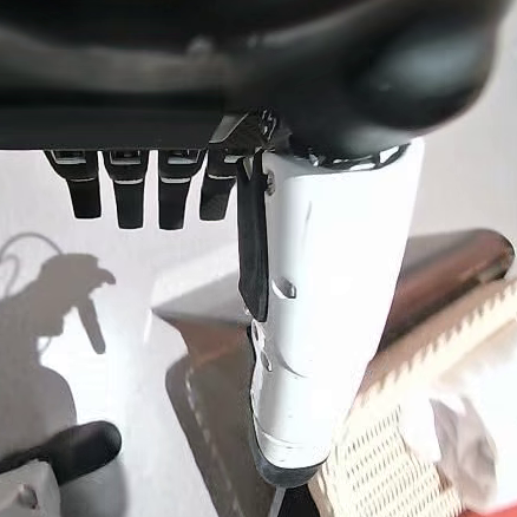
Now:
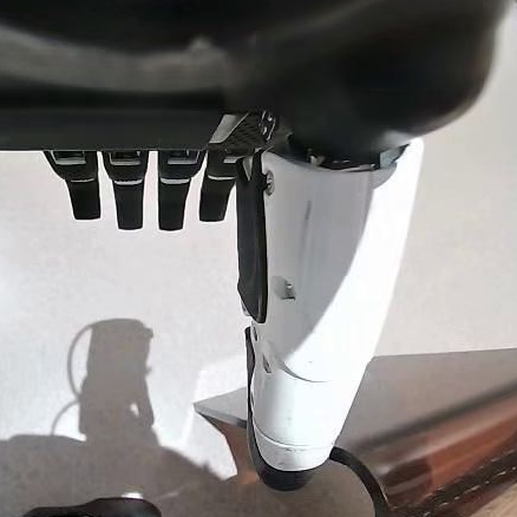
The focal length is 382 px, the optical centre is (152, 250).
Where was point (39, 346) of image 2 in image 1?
[1, 270]
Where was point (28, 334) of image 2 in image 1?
out of view
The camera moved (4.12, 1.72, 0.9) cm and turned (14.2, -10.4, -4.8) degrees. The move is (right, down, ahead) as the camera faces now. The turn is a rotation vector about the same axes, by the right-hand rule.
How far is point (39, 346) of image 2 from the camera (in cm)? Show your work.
Same point in image 1: (1, 270)
Lens distortion: small
Corrected for the turn = (1, 270) rotated by (-14.2, 10.4, 4.8) degrees = (67, 355)
Parallax in x = 67 − 39 = 28 px
Pixels from centre = 67 − 152 = -85 px
Depth = (focal length × move right − pixels from centre × move ahead) / parallax = (382 × 4.12 − (-85) × 0.9) / 28 = (1573.84 − (-76.5)) / 28 = 1650.34 / 28 = 58.9 cm
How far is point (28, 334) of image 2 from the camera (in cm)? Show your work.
Same point in image 1: out of view, so can't triangulate
Depth by eye ≈ 58.6 cm
